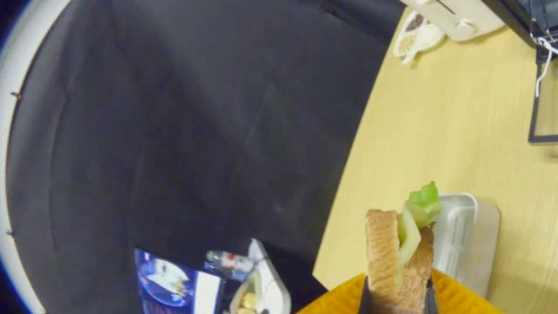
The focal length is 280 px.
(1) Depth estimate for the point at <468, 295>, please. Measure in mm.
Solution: I'd estimate 87 mm.
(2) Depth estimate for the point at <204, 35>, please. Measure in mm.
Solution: I'd estimate 748 mm.
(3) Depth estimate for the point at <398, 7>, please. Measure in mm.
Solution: I'd estimate 651 mm.
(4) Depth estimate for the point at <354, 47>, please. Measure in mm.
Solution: I'd estimate 815 mm.
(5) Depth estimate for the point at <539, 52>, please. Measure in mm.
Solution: I'd estimate 196 mm.
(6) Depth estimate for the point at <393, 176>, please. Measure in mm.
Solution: I'd estimate 416 mm.
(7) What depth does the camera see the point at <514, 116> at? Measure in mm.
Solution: Roughly 226 mm from the viewpoint.
